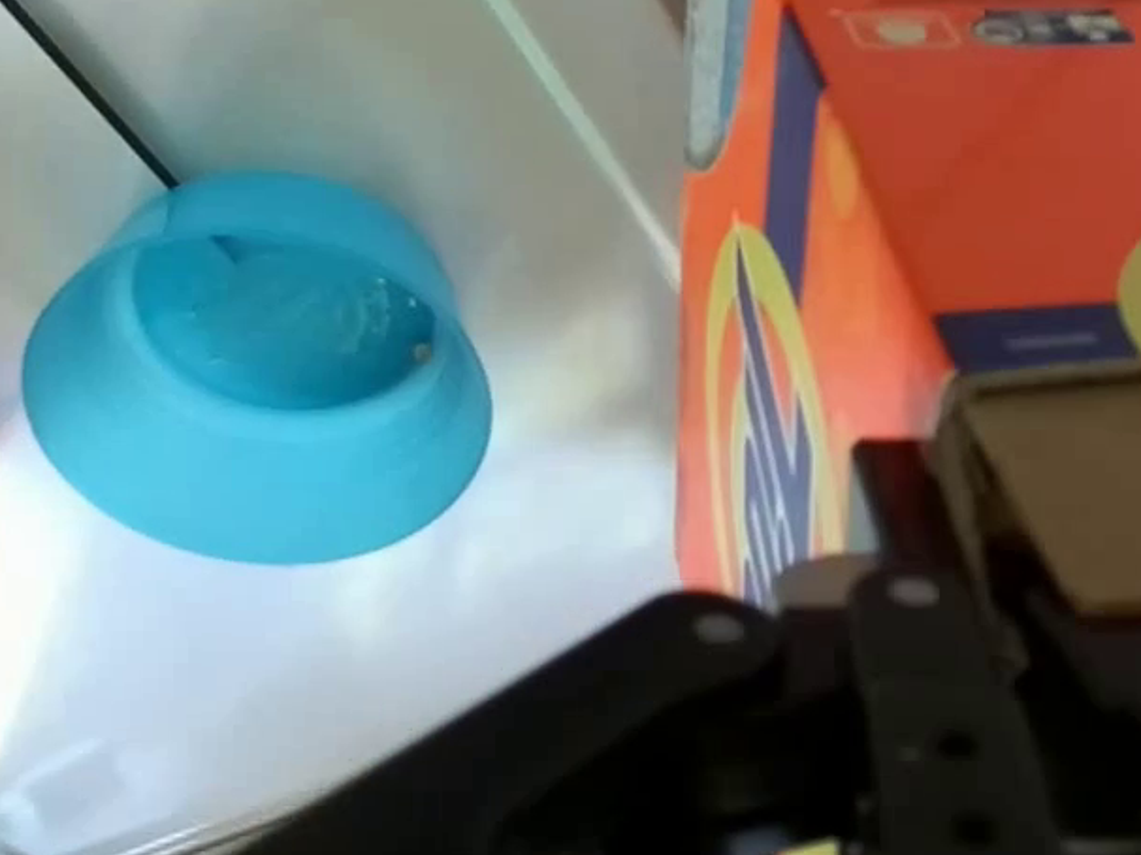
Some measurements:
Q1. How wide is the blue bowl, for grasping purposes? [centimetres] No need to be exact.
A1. 12 cm

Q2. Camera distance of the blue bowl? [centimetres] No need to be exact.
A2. 42 cm

